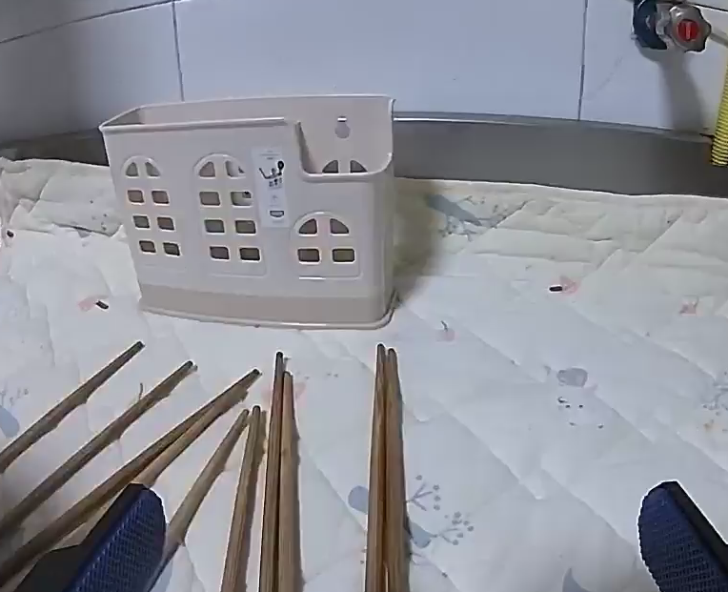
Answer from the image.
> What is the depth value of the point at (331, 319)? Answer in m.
It's 0.390 meters away.
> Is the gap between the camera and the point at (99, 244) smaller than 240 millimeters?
No.
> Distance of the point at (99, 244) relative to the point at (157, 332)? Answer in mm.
About 151 millimeters, straight-line.
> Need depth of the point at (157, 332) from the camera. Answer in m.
It's about 0.400 meters away.
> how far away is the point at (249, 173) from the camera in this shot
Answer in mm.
It's about 343 millimeters away.
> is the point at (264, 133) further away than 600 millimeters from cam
No.
